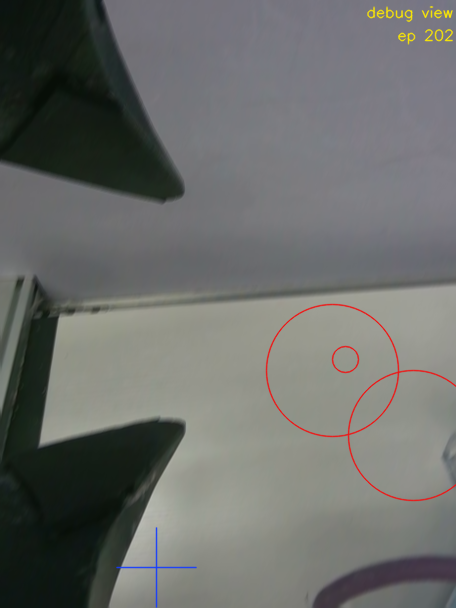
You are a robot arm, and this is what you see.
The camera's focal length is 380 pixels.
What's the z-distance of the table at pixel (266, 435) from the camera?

Maybe 36.1 cm.

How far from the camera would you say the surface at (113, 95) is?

Roughly 8.2 cm.

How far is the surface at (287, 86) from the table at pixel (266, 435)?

~31.2 cm

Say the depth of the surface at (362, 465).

It's 34.6 cm away.

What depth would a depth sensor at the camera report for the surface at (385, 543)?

I'd say 30.7 cm.

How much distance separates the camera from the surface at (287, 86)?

The depth is 32.8 cm.

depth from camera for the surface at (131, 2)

Looks like 27.1 cm.

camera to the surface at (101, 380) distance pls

39.0 cm, roughly.

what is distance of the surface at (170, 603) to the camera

Close to 28.0 cm.

